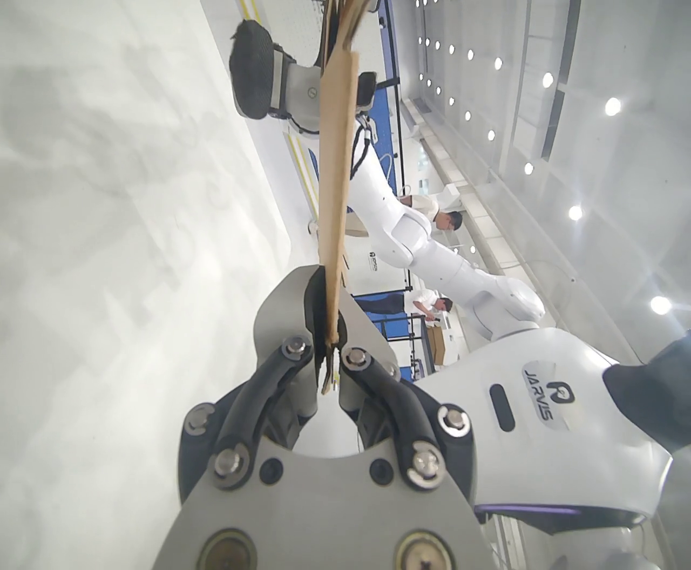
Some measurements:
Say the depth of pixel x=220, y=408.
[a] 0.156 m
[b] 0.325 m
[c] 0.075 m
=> [c]
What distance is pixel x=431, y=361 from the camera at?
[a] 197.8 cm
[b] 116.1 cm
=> [a]
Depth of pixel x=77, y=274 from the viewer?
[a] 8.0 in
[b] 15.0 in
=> [a]
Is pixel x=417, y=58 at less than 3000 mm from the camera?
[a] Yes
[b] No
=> [b]
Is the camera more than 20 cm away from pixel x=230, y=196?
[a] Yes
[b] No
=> [a]
